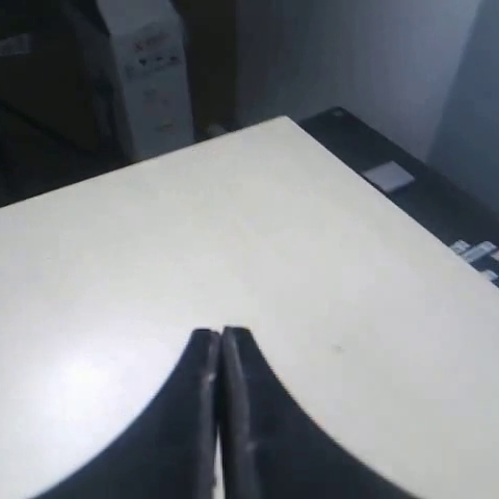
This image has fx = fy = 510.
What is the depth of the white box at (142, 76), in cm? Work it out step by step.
Real size ~ 21.9 cm
Opposite edges: (115, 81), (186, 69)
Size in pixels = sqrt((186 - 115)**2 + (81 - 69)**2) = 72 px
Distance = focal length * real size / size in pixels = 510 * 21.9 / 72 = 155.1 cm
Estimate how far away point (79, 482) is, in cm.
6.1
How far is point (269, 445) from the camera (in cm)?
7.1
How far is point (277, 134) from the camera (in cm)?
83.1
